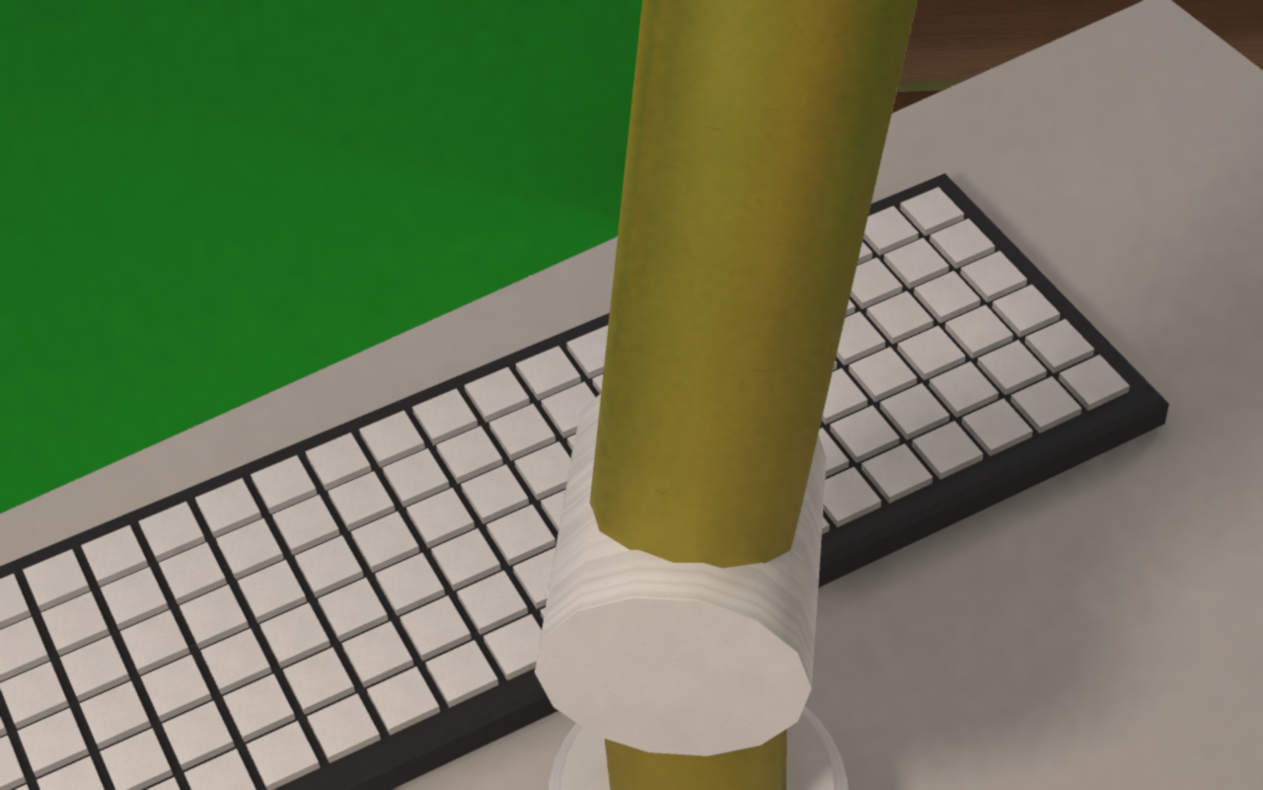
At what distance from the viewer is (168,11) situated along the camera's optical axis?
212.4 centimetres

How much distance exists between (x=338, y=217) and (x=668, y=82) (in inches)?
61.70

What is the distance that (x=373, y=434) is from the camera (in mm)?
682

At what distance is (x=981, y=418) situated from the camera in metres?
0.674

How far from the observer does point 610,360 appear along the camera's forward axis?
0.436 meters

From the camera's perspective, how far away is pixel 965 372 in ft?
2.256

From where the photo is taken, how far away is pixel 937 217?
0.737 meters

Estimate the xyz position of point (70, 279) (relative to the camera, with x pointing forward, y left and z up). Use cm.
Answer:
(186.9, 50.0, 10.2)

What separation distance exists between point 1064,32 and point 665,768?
1365 mm

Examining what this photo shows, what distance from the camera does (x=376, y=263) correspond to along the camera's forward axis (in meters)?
1.864

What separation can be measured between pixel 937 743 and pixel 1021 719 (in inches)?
1.04

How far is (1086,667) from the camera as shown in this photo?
629 mm

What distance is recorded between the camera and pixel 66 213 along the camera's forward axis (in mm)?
1928

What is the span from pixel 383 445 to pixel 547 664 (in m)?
0.220

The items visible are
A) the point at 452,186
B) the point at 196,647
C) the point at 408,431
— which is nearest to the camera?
the point at 196,647

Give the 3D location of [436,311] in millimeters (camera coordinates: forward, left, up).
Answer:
(1820, 169, 72)

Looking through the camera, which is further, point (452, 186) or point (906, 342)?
point (452, 186)

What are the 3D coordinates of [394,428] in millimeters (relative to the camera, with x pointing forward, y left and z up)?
(684, 77, -11)

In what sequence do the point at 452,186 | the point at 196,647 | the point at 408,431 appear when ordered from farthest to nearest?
the point at 452,186
the point at 408,431
the point at 196,647

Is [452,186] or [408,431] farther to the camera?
[452,186]

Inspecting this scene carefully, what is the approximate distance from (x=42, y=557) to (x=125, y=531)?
2.7cm

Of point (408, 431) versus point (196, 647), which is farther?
point (408, 431)

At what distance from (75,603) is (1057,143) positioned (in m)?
0.393
